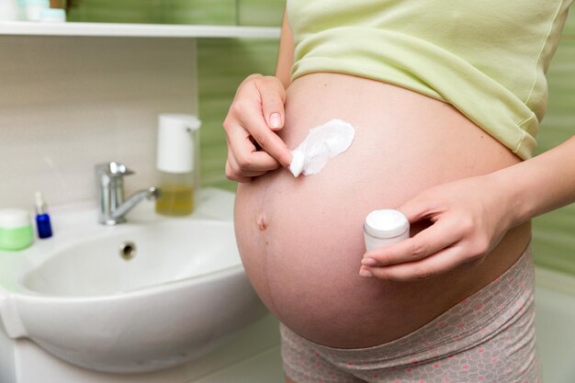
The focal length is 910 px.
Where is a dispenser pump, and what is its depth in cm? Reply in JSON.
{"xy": [177, 163], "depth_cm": 167.2}
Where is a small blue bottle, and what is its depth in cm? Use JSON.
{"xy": [42, 218], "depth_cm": 155.1}
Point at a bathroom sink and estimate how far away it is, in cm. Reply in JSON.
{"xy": [138, 260], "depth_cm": 163.8}
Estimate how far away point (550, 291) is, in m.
1.586
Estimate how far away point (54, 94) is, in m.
1.612
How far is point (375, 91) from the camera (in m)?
1.165
